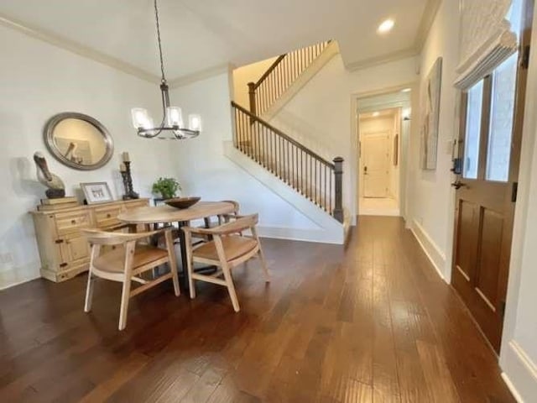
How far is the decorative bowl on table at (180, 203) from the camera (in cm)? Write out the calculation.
Edge pixels: (164, 202), (200, 199)
Actual size: about 35.5 cm
Apparent size = sqrt((200 - 164)^2 + (202 - 199)^2) = 36 px
Focal length: about 240 px
Distance = focal length * actual size / apparent size = 240 * 35.5 / 36 = 236.7 cm
